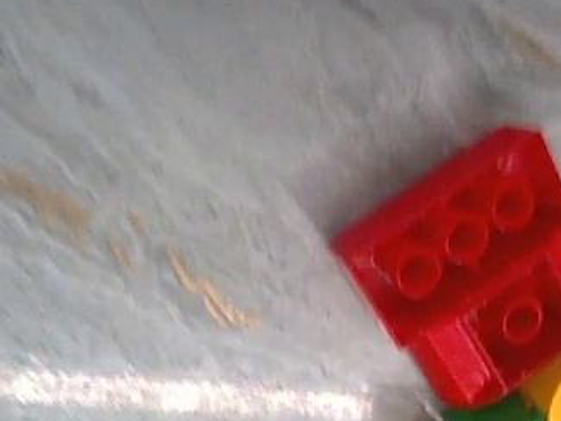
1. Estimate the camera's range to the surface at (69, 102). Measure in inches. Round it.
7 in
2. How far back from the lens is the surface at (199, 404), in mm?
195 mm
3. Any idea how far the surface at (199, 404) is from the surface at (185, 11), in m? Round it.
0.11 m
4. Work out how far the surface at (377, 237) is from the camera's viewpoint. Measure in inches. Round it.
7 in
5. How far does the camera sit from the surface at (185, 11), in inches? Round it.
7 in
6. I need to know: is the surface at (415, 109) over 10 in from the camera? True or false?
False
